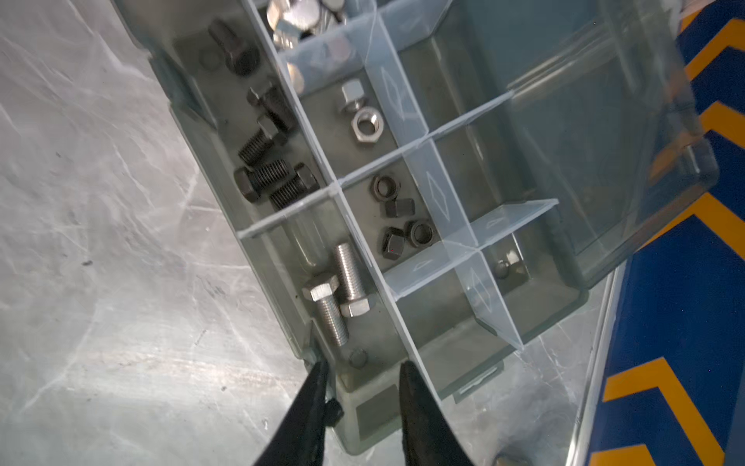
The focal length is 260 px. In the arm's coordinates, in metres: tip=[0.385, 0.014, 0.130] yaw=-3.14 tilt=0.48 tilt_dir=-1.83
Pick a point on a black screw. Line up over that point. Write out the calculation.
Black screw: at (304, 183)
Where the gripper would land: (343, 300)
Offset right in the picture ≈ -0.028 m
Offset up in the picture ≈ 0.078 m
Picture right, in the arm's axes = (cos(yaw), sin(yaw)) = (cos(-3.14), sin(-3.14)) = (-1.000, -0.002)
Picture up, in the arm's axes = (-sin(yaw), cos(yaw)) = (0.002, -1.000)
Move = offset right * picture right + offset up * picture up = -0.028 * (-1.000, -0.002) + 0.078 * (0.002, -1.000) = (0.028, -0.078) m
Target = tip + move = (0.385, 0.014) + (0.028, -0.078) = (0.413, -0.064) m
Length of the move = sqrt(0.028^2 + (-0.078)^2) = 0.083 m
Lined up before moving (within 0.02 m)? 0.083 >= 0.02, so no
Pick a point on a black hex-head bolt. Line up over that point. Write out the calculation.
Black hex-head bolt: at (252, 181)
Where the gripper would land: (343, 300)
Offset right in the picture ≈ -0.062 m
Offset up in the picture ≈ 0.078 m
Picture right, in the arm's axes = (cos(yaw), sin(yaw)) = (cos(-3.14), sin(-3.14)) = (-1.000, -0.002)
Picture up, in the arm's axes = (-sin(yaw), cos(yaw)) = (0.002, -1.000)
Move = offset right * picture right + offset up * picture up = -0.062 * (-1.000, -0.002) + 0.078 * (0.002, -1.000) = (0.062, -0.078) m
Target = tip + move = (0.385, 0.014) + (0.062, -0.078) = (0.447, -0.064) m
Length of the move = sqrt(0.062^2 + (-0.078)^2) = 0.100 m
Lined up before moving (within 0.02 m)? 0.100 >= 0.02, so no
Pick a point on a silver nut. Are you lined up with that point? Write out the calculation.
Silver nut: at (353, 91)
Where the gripper would land: (343, 300)
Offset right in the picture ≈ 0.005 m
Offset up in the picture ≈ 0.137 m
Picture right, in the arm's axes = (cos(yaw), sin(yaw)) = (cos(-3.14), sin(-3.14)) = (-1.000, -0.002)
Picture up, in the arm's axes = (-sin(yaw), cos(yaw)) = (0.002, -1.000)
Move = offset right * picture right + offset up * picture up = 0.005 * (-1.000, -0.002) + 0.137 * (0.002, -1.000) = (-0.005, -0.137) m
Target = tip + move = (0.385, 0.014) + (-0.005, -0.137) = (0.380, -0.123) m
Length of the move = sqrt((-0.005)^2 + (-0.137)^2) = 0.137 m
Lined up (within 0.02 m)? 0.137 >= 0.02, so no
